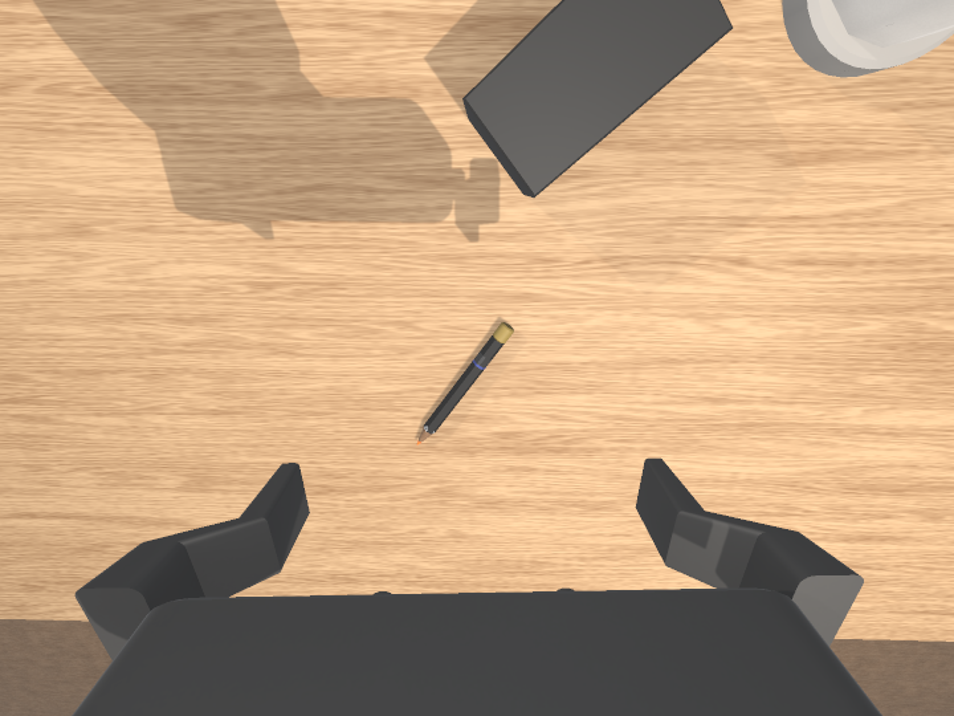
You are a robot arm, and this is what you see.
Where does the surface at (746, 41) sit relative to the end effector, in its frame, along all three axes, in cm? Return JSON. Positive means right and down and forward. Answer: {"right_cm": 14.5, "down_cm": -15.3, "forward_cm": 16.0}
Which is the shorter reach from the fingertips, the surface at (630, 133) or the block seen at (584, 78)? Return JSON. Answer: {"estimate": "block seen at (584, 78)"}
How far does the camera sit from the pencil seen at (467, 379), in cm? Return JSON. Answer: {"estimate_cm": 28.3}
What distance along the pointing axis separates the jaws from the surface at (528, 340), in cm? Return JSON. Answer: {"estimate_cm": 16.3}
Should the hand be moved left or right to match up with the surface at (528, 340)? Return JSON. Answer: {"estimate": "right"}
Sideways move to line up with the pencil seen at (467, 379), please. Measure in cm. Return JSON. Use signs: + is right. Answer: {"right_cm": -0.3}
